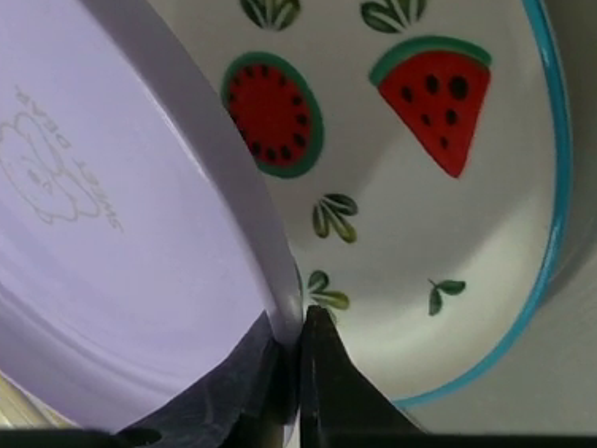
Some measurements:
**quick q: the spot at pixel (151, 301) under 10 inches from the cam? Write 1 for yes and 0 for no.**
1

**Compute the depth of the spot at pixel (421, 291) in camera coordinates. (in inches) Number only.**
7.9

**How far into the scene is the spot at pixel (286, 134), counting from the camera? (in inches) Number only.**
8.0

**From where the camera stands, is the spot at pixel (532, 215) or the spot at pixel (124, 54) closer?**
spot at pixel (124, 54)

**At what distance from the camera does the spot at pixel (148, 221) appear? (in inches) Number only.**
5.9

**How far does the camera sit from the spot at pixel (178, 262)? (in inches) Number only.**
6.1

